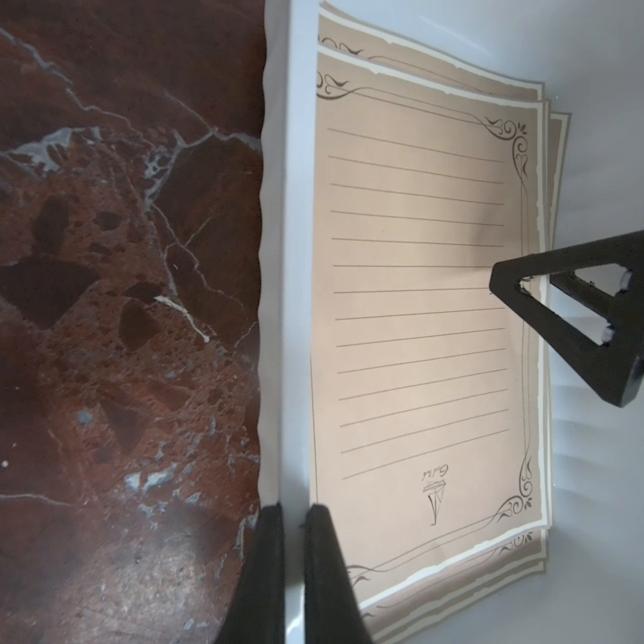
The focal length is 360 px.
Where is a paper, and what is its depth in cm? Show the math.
Pixel: (429, 450)
Edges: (429, 81), (430, 575)
Apparent size = √((430 − 429)² + (575 − 81)²) = 494 px
Physical size ≈ 25.0 cm
Distance = focal length × physical size ÷ apparent size = 360 × 25.0 ÷ 494 = 18.2 cm
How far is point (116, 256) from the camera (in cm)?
13.8
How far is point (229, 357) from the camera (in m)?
0.157
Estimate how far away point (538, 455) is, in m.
0.234
